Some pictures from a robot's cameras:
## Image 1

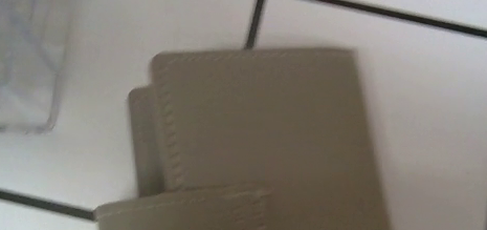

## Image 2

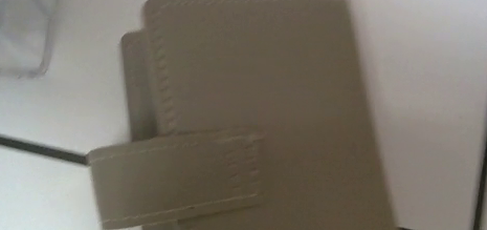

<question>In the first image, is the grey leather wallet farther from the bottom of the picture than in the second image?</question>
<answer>no</answer>
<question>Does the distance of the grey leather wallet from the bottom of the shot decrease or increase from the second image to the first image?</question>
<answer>decrease</answer>
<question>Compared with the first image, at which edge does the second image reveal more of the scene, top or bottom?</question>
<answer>bottom</answer>
